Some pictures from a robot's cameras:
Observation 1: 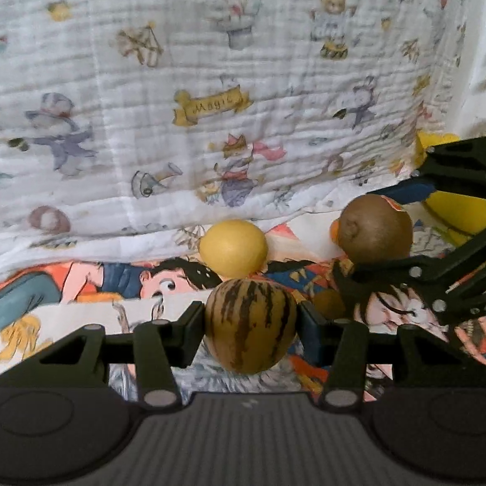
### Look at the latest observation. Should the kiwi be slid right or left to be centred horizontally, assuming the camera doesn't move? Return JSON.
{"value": "left"}

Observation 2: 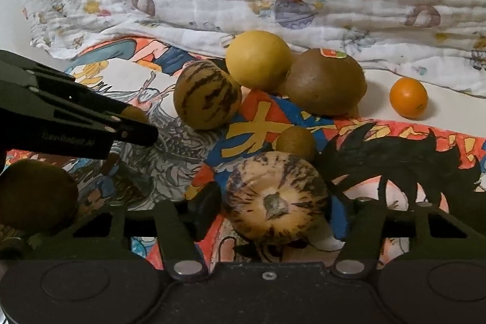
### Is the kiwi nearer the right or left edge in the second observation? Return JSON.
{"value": "left"}

